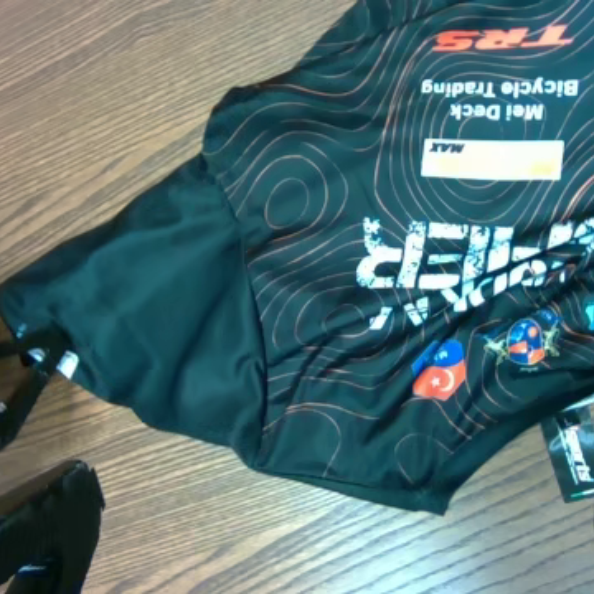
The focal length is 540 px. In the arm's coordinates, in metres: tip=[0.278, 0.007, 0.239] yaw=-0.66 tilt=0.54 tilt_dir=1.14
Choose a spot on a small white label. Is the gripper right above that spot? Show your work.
Small white label: at (457, 159)
Where the gripper would land: (405, 389)
Offset right in the picture ≈ 0.035 m
Offset up in the picture ≈ 0.149 m
Picture right, in the arm's axes = (cos(yaw), sin(yaw)) = (cos(-0.66), sin(-0.66)) = (0.790, -0.613)
Picture up, in the arm's axes = (-sin(yaw), cos(yaw)) = (0.613, 0.790)
Move = offset right * picture right + offset up * picture up = 0.035 * (0.790, -0.613) + 0.149 * (0.613, 0.790) = (0.119, 0.096) m
Target = tip + move = (0.278, 0.007) + (0.119, 0.096) = (0.397, 0.103) m
Length of the move = sqrt(0.119^2 + 0.096^2) = 0.153 m
Lined up (within 0.02 m)? 0.153 >= 0.02, so no
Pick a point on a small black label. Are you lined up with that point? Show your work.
Small black label: at (575, 447)
Where the gripper would land: (405, 389)
Offset right in the picture ≈ 0.103 m
Offset up in the picture ≈ -0.034 m
Picture right, in the arm's axes = (cos(yaw), sin(yaw)) = (cos(-0.66), sin(-0.66)) = (0.790, -0.613)
Picture up, in the arm's axes = (-sin(yaw), cos(yaw)) = (0.613, 0.790)
Move = offset right * picture right + offset up * picture up = 0.103 * (0.790, -0.613) + (-0.034) * (0.613, 0.790) = (0.061, -0.090) m
Target = tip + move = (0.278, 0.007) + (0.061, -0.090) = (0.339, -0.083) m
Length of the move = sqrt(0.061^2 + (-0.090)^2) = 0.109 m
Lined up (within 0.02 m)? 0.109 >= 0.02, so no
